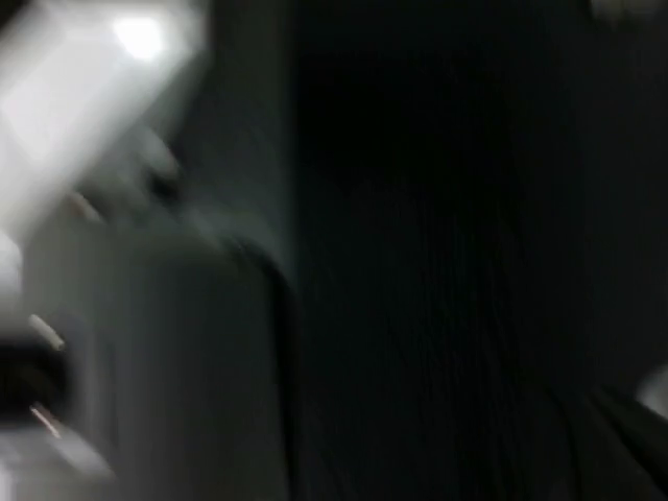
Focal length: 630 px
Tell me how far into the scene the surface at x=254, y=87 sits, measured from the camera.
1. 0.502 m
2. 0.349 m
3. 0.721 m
1

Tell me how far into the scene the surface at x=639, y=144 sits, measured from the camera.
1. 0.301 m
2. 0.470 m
2

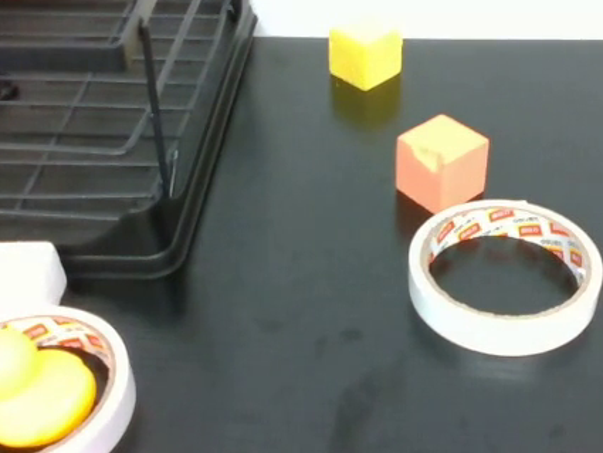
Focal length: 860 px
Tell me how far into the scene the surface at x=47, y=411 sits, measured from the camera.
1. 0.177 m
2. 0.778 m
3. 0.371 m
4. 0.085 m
3

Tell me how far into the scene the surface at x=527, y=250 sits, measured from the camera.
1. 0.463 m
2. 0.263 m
1

